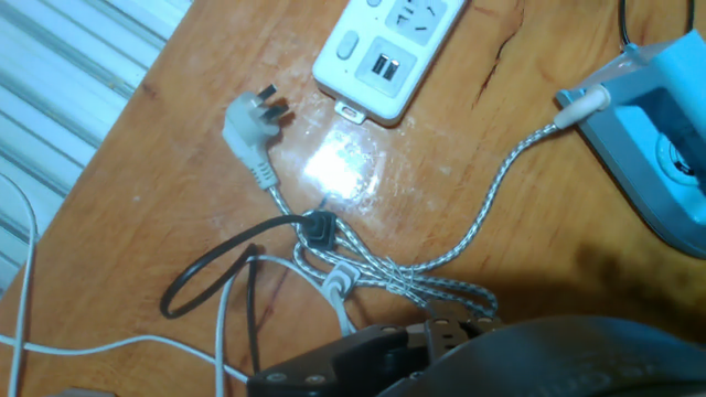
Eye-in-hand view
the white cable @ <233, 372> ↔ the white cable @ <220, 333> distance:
3.0 cm.
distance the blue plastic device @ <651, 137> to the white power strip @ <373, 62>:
19.0 cm.
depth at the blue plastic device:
32.6 cm.
